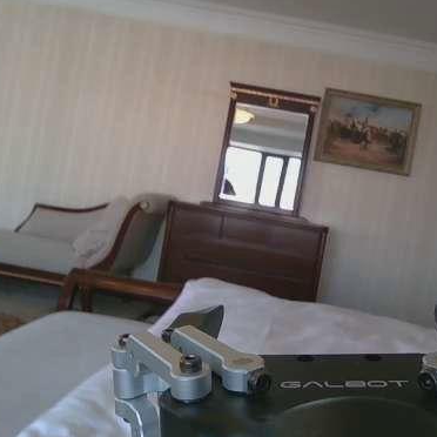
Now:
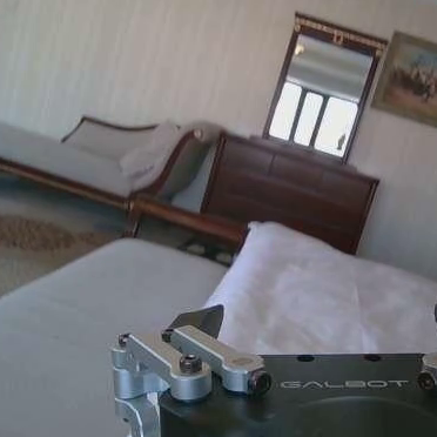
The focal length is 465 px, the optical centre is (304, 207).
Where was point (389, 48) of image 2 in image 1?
[323, 104]
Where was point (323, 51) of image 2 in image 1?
[266, 114]
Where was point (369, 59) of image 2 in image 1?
[306, 116]
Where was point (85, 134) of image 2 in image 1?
[38, 221]
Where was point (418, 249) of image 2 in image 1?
[381, 291]
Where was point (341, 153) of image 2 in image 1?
[290, 207]
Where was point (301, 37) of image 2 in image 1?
[238, 103]
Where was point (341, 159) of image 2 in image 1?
[291, 212]
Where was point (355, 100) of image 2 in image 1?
[298, 155]
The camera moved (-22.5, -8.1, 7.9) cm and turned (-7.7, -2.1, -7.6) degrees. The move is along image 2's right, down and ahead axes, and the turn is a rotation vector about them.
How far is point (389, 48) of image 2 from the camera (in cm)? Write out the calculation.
In image 1: (323, 104)
Lens distortion: small
Corrected for the turn = (323, 104) rotated by (7.7, 2.1, 7.6) degrees = (359, 41)
Shift in x = 359 - 389 = -30 px
Pixels from centre = 359 - 304 = 55 px
Depth = (focal length * move right - pixels from centre * move ahead) / shift = (465 * (-22.5) - 55 * 7.9) / (-30) = (-10462.5 - 434.5) / (-30) = -10897 / (-30) = 363.2 cm
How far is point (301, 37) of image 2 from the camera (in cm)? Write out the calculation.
In image 1: (238, 103)
Lens distortion: small
Corrected for the turn = (238, 103) rotated by (7.7, 2.1, 7.6) degrees = (272, 29)
Shift in x = 272 - 301 = -29 px
Pixels from centre = 272 - 304 = -32 px
Depth = (focal length * move right - pixels from centre * move ahead) / shift = (465 * (-22.5) - (-32) * 7.9) / (-29) = (-10462.5 - (-252.8)) / (-29) = -10209.7 / (-29) = 352.1 cm
